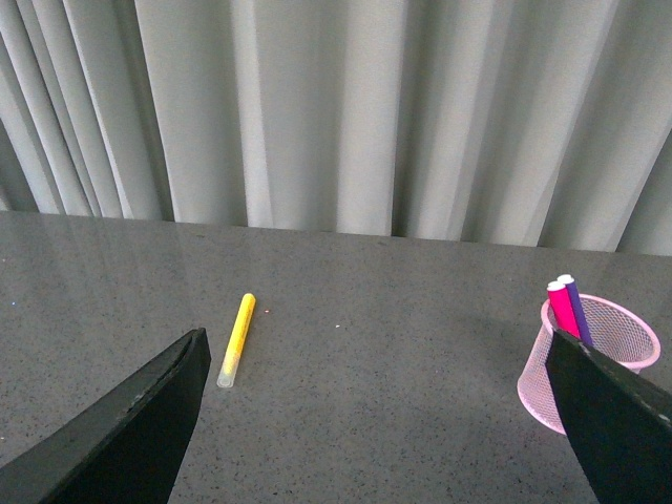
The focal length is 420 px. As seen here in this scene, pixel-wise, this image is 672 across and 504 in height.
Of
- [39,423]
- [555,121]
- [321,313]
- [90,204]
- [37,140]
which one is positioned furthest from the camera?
[90,204]

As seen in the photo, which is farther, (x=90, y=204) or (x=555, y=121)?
(x=90, y=204)

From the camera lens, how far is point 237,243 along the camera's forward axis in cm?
63.6

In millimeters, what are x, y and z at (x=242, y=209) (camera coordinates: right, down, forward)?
(-159, -83, 711)

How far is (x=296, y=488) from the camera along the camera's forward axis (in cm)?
32.1

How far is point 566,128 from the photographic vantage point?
1.829 ft

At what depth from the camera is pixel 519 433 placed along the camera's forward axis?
1.220ft

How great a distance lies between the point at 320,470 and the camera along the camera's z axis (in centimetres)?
33.4

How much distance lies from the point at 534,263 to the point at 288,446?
46.2 cm

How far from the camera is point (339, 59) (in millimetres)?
556

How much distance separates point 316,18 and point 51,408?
0.520m

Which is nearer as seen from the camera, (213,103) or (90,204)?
(213,103)

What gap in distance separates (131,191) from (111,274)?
16.6 centimetres

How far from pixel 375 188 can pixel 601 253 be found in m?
0.377

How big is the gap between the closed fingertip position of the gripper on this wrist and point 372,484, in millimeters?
275

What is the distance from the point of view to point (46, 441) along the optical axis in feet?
0.209

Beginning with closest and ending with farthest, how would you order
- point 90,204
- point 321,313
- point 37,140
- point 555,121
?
point 321,313
point 555,121
point 37,140
point 90,204

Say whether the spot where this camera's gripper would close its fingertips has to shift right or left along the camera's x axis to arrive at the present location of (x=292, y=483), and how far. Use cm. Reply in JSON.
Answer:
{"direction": "left", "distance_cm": 4.3}

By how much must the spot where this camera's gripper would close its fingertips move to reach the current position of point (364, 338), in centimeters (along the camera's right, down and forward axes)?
(2.3, 6.8, 36.5)

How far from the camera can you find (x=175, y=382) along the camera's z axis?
8.2 cm

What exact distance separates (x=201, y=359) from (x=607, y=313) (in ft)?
1.299

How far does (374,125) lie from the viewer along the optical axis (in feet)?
1.874

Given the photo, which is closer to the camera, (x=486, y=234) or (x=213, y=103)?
(x=213, y=103)

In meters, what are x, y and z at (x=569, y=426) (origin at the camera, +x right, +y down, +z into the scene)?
(0.051, 0.037, 0.091)

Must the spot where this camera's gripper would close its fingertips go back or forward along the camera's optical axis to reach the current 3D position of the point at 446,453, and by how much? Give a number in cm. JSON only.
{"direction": "forward", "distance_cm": 25.1}

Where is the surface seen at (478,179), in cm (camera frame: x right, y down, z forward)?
(22.1, -12.3, 64.8)

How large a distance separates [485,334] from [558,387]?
0.410 meters
